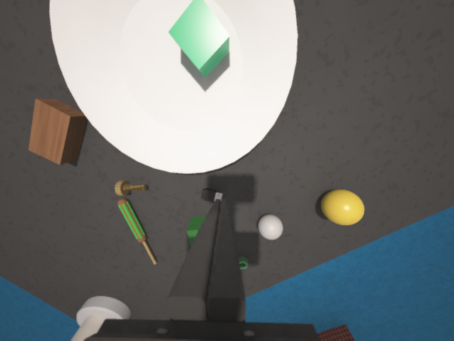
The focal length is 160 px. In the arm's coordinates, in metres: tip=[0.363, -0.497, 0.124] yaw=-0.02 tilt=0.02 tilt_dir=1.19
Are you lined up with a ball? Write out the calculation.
Ball: at (270, 226)
Going straight down, the gripper lands at: (223, 182)
Offset right in the picture ≈ 0.060 m
Offset up in the picture ≈ -0.048 m
Picture right, in the arm's axes = (cos(yaw), sin(yaw)) = (cos(-0.02), sin(-0.02)) = (1.000, -0.020)
Picture up, in the arm's axes = (-sin(yaw), cos(yaw)) = (0.020, 1.000)
Move = offset right × picture right + offset up × picture up = 0.060 × (1.000, -0.020) + (-0.048) × (0.020, 1.000) = (0.059, -0.049) m
Goal = tip + move = (0.363, -0.497) + (0.059, -0.049) = (0.422, -0.546) m
Length of the move = √(0.059² + (-0.049)²) = 0.077 m
Lined up (within 0.02 m)? 0.077 ≥ 0.02, so no
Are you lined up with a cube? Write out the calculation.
Cube: at (201, 36)
Going straight down, the gripper lands at: (223, 182)
Offset right in the picture ≈ -0.014 m
Offset up in the picture ≈ 0.144 m
Picture right, in the arm's axes = (cos(yaw), sin(yaw)) = (cos(-0.02), sin(-0.02)) = (1.000, -0.020)
Picture up, in the arm's axes = (-sin(yaw), cos(yaw)) = (0.020, 1.000)
Move = offset right × picture right + offset up × picture up = -0.014 × (1.000, -0.020) + 0.144 × (0.020, 1.000) = (-0.011, 0.144) m
Goal = tip + move = (0.363, -0.497) + (-0.011, 0.144) = (0.352, -0.353) m
Length of the move = √((-0.011)² + 0.144²) = 0.144 m
Lined up (within 0.02 m)? 0.144 ≥ 0.02, so no
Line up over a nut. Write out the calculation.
Nut: at (244, 263)
Going straight down, the gripper lands at: (223, 182)
Offset right in the picture ≈ 0.032 m
Offset up in the picture ≈ -0.144 m
Picture right, in the arm's axes = (cos(yaw), sin(yaw)) = (cos(-0.02), sin(-0.02)) = (1.000, -0.020)
Picture up, in the arm's axes = (-sin(yaw), cos(yaw)) = (0.020, 1.000)
Move = offset right × picture right + offset up × picture up = 0.032 × (1.000, -0.020) + (-0.144) × (0.020, 1.000) = (0.029, -0.145) m
Goal = tip + move = (0.363, -0.497) + (0.029, -0.145) = (0.392, -0.642) m
Length of the move = √(0.029² + (-0.145)²) = 0.148 m
Lined up before the move (within 0.02 m)? 0.148 ≥ 0.02, so no
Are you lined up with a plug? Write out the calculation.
Plug: at (211, 195)
Going straight down, the gripper lands at: (223, 182)
Offset right in the picture ≈ -0.016 m
Offset up in the picture ≈ -0.014 m
Picture right, in the arm's axes = (cos(yaw), sin(yaw)) = (cos(-0.02), sin(-0.02)) = (1.000, -0.020)
Picture up, in the arm's axes = (-sin(yaw), cos(yaw)) = (0.020, 1.000)
Move = offset right × picture right + offset up × picture up = -0.016 × (1.000, -0.020) + (-0.014) × (0.020, 1.000) = (-0.016, -0.014) m
Goal = tip + move = (0.363, -0.497) + (-0.016, -0.014) = (0.347, -0.511) m
Length of the move = √((-0.016)² + (-0.014)²) = 0.021 m
Lined up (within 0.02 m)? 0.021 ≥ 0.02, so no
